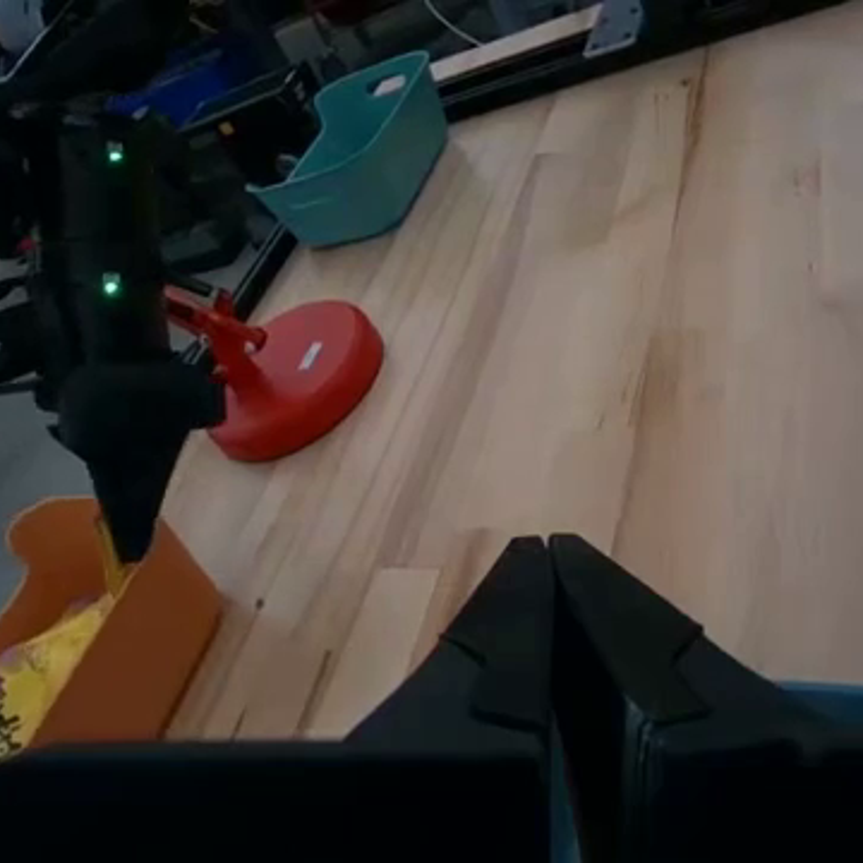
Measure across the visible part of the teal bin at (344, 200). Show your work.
Real span ≈ 20.6 cm
Edges: (298, 239), (428, 63)
Apparent span = √((428 - 298)² + (239 - 63)²) = 219 px
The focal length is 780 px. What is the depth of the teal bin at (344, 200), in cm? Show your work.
Depth = focal length · real span / apparent span = 780 · 20.6 / 219 = 73.4 cm
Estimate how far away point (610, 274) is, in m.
0.521
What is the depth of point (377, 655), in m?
0.395
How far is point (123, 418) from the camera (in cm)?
30.4
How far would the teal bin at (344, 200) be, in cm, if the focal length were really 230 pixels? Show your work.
Depth = focal length · real span / apparent span = 230 · 20.6 / 219 = 21.6 cm
